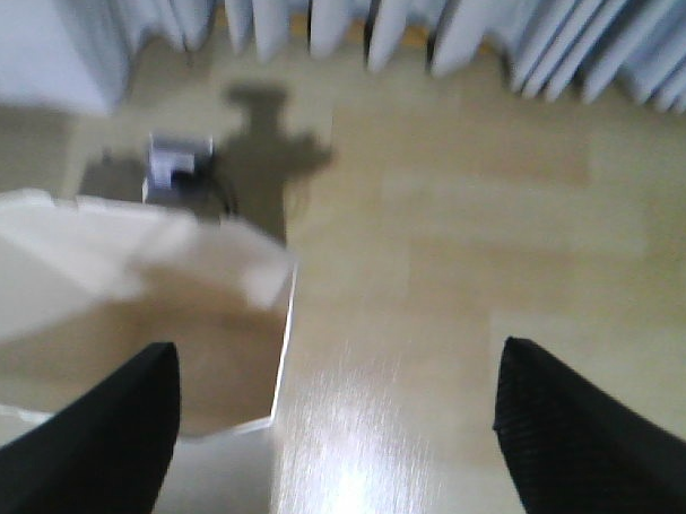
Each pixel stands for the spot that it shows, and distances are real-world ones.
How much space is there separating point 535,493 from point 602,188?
1106mm

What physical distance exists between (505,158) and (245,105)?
51.6 centimetres

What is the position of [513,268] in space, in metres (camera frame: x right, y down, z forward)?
(0.314, 0.020, 1.033)

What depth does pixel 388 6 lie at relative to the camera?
36.73 inches

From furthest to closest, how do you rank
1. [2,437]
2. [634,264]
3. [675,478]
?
[634,264], [2,437], [675,478]

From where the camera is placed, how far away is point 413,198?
1.056 meters

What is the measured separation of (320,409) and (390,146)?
506mm

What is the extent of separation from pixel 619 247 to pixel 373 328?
49.1 centimetres

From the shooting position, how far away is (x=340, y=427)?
0.932 m

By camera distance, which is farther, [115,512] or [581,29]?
[581,29]

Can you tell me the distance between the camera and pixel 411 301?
1003 mm

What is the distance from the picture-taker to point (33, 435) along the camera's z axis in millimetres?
80

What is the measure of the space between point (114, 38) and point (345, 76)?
0.449 m

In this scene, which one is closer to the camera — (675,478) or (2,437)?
(675,478)

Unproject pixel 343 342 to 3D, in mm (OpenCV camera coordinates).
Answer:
(1, 148, 972)

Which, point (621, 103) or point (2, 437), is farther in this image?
point (621, 103)

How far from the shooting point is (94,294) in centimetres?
86.5

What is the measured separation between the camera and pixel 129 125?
45.92 inches

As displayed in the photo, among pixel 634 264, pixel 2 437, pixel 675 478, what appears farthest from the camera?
pixel 634 264

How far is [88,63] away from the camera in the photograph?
3.254ft

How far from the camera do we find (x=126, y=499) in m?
0.093

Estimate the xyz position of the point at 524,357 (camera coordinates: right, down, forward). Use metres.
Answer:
(0.035, 0.019, 0.108)

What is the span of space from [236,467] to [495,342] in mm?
480
